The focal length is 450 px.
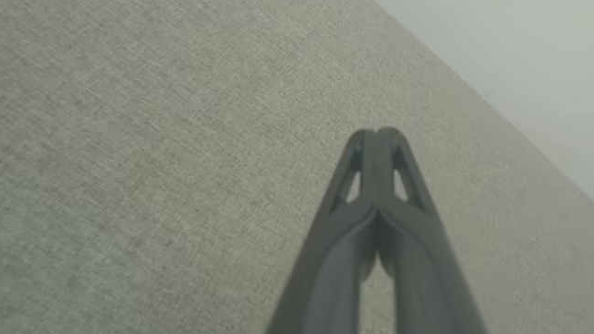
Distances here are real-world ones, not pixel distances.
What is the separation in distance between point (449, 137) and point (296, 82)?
0.466 feet

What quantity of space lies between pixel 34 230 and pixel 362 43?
25.5cm

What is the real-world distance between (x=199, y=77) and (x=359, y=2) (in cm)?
21.2

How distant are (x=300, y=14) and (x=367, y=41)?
0.07 m

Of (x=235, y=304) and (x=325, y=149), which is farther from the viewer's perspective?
(x=325, y=149)

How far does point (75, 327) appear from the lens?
17.2 centimetres

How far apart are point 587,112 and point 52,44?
71.0 cm

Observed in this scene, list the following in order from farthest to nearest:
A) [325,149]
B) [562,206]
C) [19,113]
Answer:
1. [562,206]
2. [325,149]
3. [19,113]

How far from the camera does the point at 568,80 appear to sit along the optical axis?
616 mm

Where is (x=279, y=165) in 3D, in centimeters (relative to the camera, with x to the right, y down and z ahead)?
(-0.8, -0.1, 24.1)

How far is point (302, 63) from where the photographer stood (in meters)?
0.29

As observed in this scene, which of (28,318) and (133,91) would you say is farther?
(133,91)

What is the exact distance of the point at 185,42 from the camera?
0.820 ft

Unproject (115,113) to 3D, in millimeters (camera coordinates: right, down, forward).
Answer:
(-76, -24, 210)

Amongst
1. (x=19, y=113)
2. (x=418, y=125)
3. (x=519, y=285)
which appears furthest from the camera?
(x=418, y=125)

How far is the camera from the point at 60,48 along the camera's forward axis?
21.1cm

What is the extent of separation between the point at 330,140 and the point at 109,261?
0.13 m

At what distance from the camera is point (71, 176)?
0.19 m

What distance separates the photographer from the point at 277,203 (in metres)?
0.23

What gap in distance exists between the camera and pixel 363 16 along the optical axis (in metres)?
0.38

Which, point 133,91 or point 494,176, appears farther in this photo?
point 494,176

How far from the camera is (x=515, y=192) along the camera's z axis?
360mm

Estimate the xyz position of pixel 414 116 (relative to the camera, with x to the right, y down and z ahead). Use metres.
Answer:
(0.089, -0.038, 0.334)
